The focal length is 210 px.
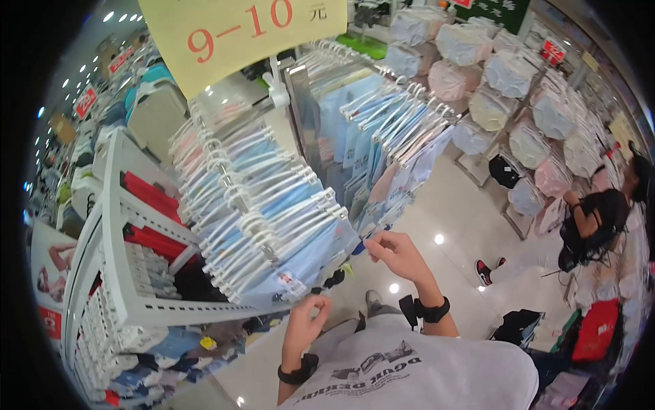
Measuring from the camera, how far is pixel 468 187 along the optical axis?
1.671 meters

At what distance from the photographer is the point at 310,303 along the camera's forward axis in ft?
1.267

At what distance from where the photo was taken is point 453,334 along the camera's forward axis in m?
0.341

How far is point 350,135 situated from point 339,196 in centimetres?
38.1

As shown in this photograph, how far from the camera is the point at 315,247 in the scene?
0.372 m

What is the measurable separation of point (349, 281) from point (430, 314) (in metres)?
1.235

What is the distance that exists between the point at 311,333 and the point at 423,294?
0.738 ft

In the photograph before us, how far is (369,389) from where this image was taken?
208 mm

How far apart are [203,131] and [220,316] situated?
0.373 metres

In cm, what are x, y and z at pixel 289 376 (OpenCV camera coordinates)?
(-10.9, 32.0, 31.1)

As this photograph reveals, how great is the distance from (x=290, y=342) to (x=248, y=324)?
2.191 feet

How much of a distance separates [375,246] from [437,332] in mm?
225

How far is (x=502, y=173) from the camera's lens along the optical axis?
1.304 m

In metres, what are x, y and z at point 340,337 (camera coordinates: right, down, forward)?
(-0.010, 0.317, 0.468)

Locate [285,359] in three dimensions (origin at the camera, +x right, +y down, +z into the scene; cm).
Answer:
(-11.7, 29.0, 33.1)

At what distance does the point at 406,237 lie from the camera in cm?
35.9

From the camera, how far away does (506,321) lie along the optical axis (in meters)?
1.064

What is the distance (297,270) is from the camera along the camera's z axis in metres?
0.387
